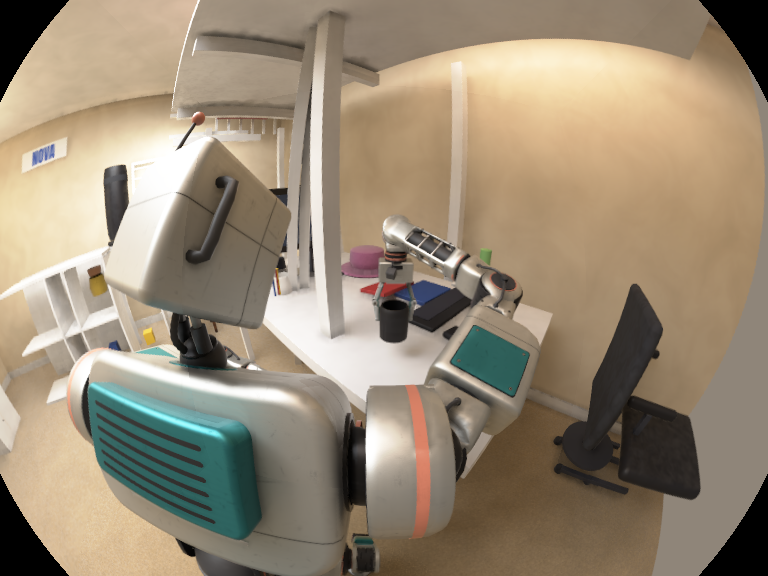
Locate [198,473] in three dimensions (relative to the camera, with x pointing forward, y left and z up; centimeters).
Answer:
(13.6, 15.7, -15.7)

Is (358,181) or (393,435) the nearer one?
(393,435)

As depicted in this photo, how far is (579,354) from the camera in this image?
1211mm

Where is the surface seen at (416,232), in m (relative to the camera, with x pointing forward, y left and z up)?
(0.669, -0.086, 0.147)

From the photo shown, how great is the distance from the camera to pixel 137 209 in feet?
0.583

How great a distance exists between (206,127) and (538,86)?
3277mm

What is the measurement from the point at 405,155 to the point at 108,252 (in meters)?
2.672

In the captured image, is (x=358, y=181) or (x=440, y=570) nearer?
(x=440, y=570)

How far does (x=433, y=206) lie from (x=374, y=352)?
3.919 ft

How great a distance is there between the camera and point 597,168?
900 mm

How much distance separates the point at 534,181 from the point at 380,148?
3.975 feet

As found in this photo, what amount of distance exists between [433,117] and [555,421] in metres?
2.193

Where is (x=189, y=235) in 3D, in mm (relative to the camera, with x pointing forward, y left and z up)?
(175, 169, 45)

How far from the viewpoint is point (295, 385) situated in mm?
221

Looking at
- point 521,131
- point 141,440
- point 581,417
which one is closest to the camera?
point 141,440

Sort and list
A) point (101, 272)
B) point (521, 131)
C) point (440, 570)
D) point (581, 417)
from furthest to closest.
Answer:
1. point (101, 272)
2. point (581, 417)
3. point (521, 131)
4. point (440, 570)

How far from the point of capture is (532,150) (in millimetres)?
1121

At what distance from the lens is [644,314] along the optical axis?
48.0 cm

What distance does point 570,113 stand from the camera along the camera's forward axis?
34.92 inches

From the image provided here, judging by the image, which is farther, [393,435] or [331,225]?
[331,225]

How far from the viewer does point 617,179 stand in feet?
2.751

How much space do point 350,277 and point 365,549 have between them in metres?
1.381

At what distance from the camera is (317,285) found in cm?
89.6
